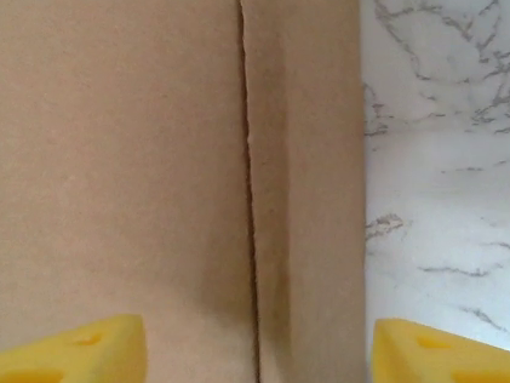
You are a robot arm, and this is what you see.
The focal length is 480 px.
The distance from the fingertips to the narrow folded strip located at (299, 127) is 42 millimeters.
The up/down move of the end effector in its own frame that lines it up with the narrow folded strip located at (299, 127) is 37 millimeters up.
